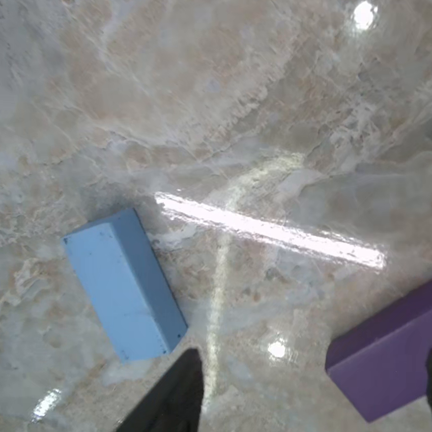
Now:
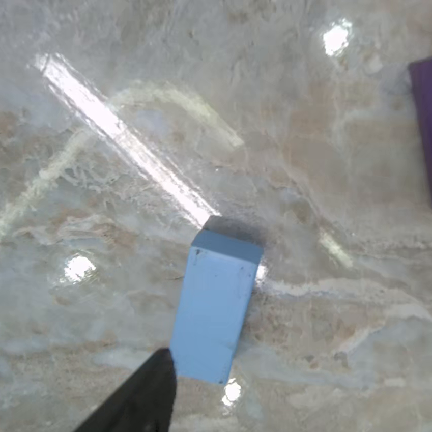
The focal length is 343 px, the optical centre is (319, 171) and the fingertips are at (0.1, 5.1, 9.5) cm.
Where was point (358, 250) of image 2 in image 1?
[204, 153]
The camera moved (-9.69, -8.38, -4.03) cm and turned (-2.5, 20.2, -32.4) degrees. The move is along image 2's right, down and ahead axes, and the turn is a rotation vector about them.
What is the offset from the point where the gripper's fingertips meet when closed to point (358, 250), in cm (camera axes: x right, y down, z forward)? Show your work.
Match in image 1: (204, 153)
Lens distortion: small
With the camera's turn undone = (204, 153) rotated by (2.5, -20.2, 32.4) degrees = (91, 24)
Shift in x = 91 - 358 = -267 px
Pixels from centre = 91 - 319 = -228 px
Depth = (focal length · move right - pixels from centre · move ahead) / shift = (343 · (-9.69) - (-228) · (-4.03)) / (-267) = (-3323.67 - 918.84) / (-267) = -4242.51 / (-267) = 15.9 cm
Right of the camera ≈ 1.8 cm
Down from the camera ≈ 3.4 cm
From the fingertips = (right, down, depth) - fingertips = (1.8, 3.4, 15.9) - (0.1, 5.1, 9.5) = (1.7, -1.7, 6.4) cm
Between the fingers? no
